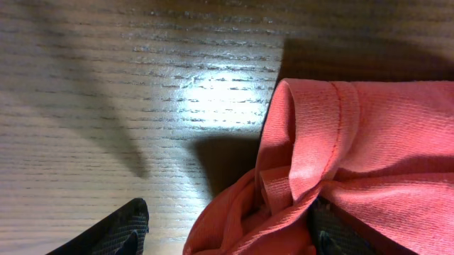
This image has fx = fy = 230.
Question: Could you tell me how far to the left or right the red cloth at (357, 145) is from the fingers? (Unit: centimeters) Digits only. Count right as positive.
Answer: +4.6

